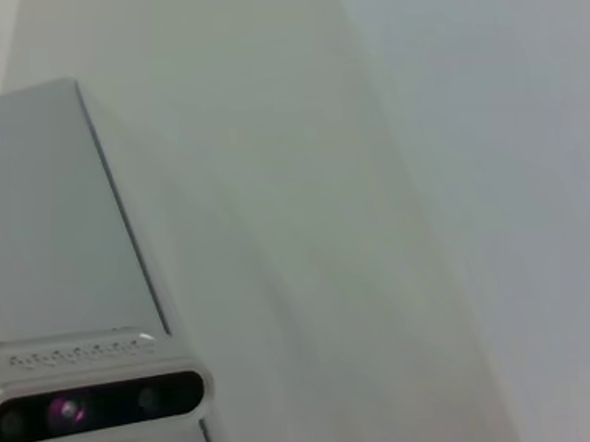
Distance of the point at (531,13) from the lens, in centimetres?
65.5 centimetres.
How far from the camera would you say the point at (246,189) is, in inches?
It's about 49.0 inches away.
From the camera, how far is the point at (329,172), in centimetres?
It's 104.8 centimetres away.
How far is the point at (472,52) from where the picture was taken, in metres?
That's 0.722 metres.
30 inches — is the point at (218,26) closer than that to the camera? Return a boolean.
false
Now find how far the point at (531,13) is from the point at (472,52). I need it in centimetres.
About 7.4 centimetres apart.
